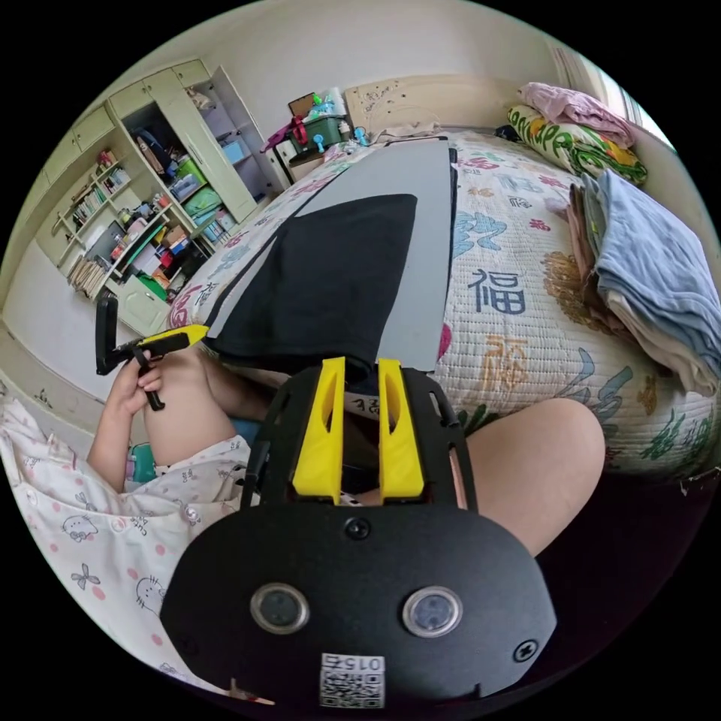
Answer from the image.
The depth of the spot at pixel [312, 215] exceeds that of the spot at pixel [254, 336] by 12.2 cm.
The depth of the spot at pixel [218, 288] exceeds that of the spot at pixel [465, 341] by 27.2 cm.
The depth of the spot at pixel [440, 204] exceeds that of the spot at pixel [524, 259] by 12.1 cm.
